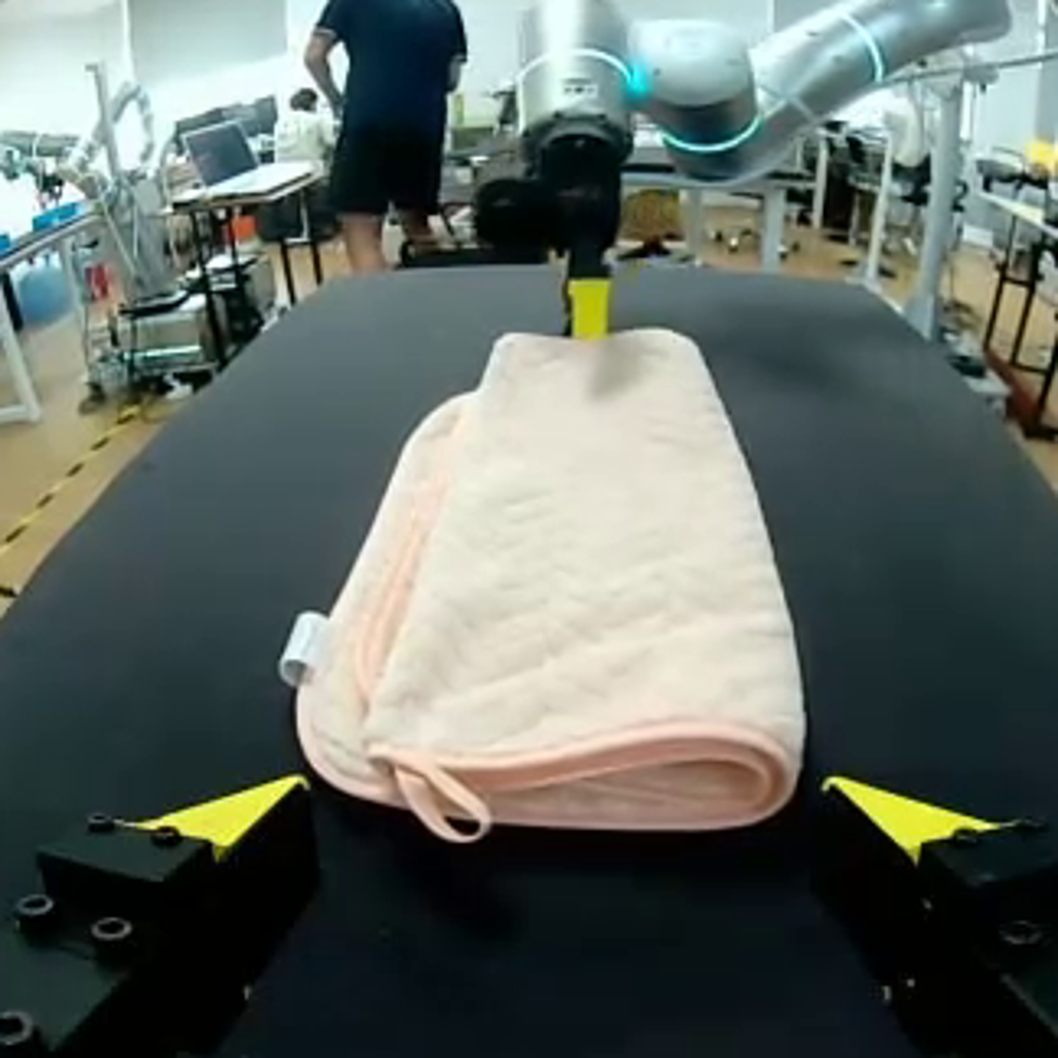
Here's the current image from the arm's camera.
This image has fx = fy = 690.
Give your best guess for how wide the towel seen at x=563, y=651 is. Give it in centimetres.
19.7
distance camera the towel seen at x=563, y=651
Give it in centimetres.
25.6
